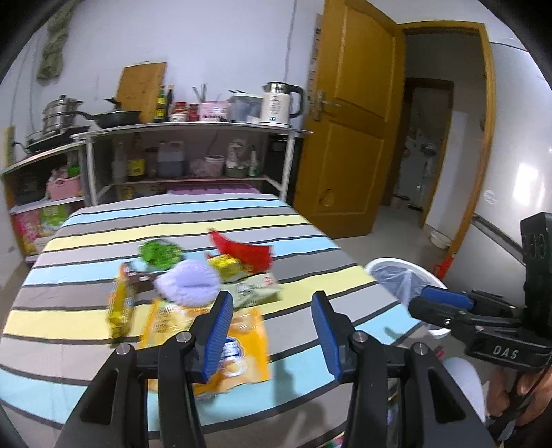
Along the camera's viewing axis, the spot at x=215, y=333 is 8.3 centimeters out.
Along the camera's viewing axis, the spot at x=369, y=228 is 169.6 centimeters out.
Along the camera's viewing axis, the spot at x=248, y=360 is 17.2 centimeters out.
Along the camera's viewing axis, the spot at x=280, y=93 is 82.9 centimeters out.
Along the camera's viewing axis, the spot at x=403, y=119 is 222.8 centimeters out.
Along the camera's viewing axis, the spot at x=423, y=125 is 247.7 centimeters out.
